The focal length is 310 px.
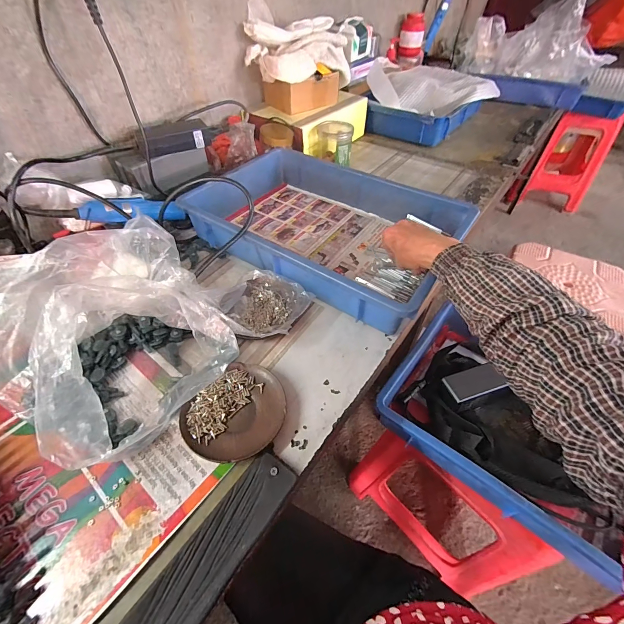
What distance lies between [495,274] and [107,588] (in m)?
0.463

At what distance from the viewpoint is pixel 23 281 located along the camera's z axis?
356 millimetres

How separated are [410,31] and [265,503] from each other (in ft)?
5.037

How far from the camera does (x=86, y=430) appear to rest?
330 millimetres

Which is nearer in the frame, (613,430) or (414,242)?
(613,430)

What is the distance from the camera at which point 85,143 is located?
0.556m

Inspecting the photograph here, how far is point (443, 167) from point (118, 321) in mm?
794

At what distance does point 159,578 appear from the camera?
26.3 cm

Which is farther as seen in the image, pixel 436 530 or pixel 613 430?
pixel 436 530

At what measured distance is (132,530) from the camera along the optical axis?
29.0 cm

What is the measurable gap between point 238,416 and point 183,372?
0.100m

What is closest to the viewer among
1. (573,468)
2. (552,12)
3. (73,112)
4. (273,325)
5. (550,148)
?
(573,468)

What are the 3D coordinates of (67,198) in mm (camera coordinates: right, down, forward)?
(-398, -184, 507)

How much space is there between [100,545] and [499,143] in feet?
3.869

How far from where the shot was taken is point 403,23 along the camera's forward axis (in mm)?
1143

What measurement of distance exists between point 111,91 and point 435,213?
2.037 feet

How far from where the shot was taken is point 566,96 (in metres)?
1.085

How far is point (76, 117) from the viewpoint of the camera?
0.529 m

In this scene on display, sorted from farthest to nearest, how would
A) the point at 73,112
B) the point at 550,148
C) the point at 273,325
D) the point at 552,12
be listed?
1. the point at 550,148
2. the point at 552,12
3. the point at 73,112
4. the point at 273,325

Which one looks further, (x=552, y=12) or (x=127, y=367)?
(x=552, y=12)

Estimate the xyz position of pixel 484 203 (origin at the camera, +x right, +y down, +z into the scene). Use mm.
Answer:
(381, -239, 687)

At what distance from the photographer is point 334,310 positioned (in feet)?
1.545

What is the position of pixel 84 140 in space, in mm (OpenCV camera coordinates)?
(-403, -305, 553)
